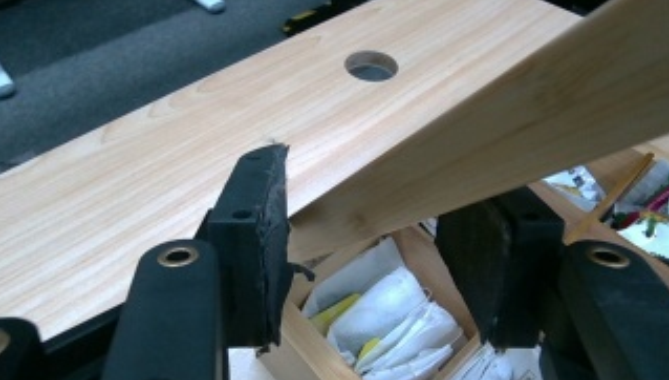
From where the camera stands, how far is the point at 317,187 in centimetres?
32.5

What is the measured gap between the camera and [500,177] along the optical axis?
0.066 meters

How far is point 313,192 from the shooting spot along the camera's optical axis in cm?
32.3

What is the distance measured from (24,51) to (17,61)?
63mm

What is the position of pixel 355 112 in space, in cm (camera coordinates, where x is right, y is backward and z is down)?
(1.7, -38.2, -6.5)

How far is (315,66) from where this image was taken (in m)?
0.423

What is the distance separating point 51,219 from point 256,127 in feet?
0.518

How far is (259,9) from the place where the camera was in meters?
1.759

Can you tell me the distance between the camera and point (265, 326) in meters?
0.087

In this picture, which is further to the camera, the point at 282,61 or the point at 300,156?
the point at 282,61

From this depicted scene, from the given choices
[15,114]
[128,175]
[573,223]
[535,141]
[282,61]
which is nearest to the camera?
[535,141]

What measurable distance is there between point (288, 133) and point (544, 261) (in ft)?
0.979

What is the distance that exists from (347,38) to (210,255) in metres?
0.416

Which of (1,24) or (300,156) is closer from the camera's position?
(300,156)

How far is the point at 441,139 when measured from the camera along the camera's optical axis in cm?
6.8

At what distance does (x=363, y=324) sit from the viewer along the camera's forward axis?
0.211 metres

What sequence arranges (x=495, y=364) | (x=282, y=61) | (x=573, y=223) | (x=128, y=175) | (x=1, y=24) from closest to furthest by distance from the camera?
(x=495, y=364)
(x=573, y=223)
(x=128, y=175)
(x=282, y=61)
(x=1, y=24)

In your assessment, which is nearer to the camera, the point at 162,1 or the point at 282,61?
the point at 282,61

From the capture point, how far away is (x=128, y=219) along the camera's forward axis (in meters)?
0.300

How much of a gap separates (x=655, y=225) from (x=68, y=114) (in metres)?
1.474

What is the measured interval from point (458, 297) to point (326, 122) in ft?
0.669

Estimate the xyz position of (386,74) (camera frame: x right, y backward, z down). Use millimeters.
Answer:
(49, -430, -108)

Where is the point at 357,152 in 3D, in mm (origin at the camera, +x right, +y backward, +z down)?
(18, -351, -29)
